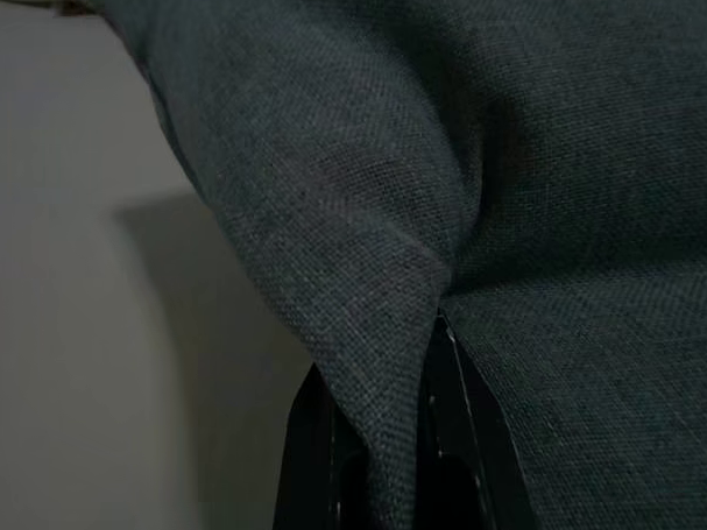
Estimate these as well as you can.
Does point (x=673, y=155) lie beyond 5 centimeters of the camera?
yes
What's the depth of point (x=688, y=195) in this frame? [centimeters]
8.9 centimeters
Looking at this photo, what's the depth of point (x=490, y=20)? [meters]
0.087 meters
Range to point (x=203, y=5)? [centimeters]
10.7 centimeters
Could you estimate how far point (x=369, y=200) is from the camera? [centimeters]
7.8 centimeters
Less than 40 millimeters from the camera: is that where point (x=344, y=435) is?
no
